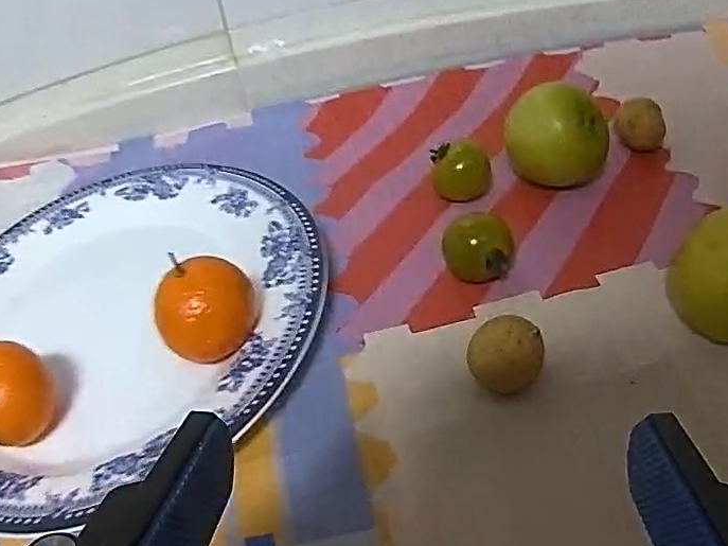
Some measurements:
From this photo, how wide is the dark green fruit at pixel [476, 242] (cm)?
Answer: 2.9 centimeters.
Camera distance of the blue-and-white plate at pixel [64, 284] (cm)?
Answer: 28.5 centimeters.
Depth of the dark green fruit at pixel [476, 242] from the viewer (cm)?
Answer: 25.2 centimeters.
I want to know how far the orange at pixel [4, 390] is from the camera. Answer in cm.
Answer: 20.0 centimeters.
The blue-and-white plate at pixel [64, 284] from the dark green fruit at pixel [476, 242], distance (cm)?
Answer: 20.2 centimeters.
